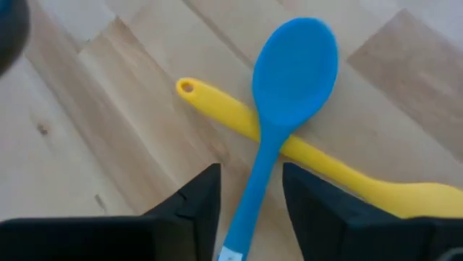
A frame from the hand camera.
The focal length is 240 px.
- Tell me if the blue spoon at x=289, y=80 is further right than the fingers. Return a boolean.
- true
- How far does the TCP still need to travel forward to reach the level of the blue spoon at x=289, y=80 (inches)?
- 1.2 in
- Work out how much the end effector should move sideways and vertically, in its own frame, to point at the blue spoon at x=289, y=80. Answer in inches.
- right: 0.8 in, up: 1.5 in
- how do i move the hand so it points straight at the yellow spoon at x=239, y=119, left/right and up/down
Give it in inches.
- left: 0.3 in, up: 0.6 in
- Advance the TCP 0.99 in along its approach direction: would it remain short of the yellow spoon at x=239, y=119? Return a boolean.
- true
